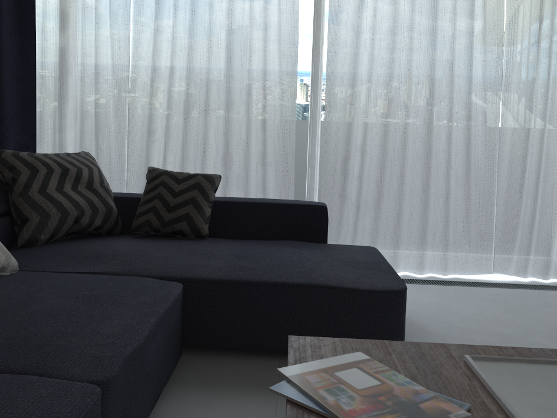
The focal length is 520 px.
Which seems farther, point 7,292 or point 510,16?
point 510,16

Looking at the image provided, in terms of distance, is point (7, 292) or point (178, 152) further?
point (178, 152)

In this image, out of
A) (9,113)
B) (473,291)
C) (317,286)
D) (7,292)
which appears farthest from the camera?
(9,113)

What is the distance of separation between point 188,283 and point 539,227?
2.47m

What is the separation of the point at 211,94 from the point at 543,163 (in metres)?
2.18

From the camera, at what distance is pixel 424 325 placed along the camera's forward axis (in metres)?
2.48

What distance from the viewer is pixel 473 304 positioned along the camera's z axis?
2844 mm

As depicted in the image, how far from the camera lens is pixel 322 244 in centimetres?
265

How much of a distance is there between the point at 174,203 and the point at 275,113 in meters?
1.09

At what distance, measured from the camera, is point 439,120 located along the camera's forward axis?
333cm

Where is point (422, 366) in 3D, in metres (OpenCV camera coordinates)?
(0.31, 0.34, 1.17)

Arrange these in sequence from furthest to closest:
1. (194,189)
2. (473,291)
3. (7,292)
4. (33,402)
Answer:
(473,291) → (194,189) → (7,292) → (33,402)

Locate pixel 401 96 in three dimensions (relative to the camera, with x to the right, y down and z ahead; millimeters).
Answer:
(789, -720, 3300)

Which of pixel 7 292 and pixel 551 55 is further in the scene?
pixel 551 55

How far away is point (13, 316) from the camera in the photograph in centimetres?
144

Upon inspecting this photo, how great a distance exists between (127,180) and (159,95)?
603mm

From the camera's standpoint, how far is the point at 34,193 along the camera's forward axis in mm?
2368

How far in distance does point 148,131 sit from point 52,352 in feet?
7.54

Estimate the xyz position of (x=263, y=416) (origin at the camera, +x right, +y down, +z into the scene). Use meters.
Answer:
(-0.05, 0.62, 1.61)

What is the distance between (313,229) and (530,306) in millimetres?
1231

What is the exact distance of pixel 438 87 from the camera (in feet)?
10.8

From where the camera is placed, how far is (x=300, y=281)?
1.99 m

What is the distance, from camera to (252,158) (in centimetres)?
342
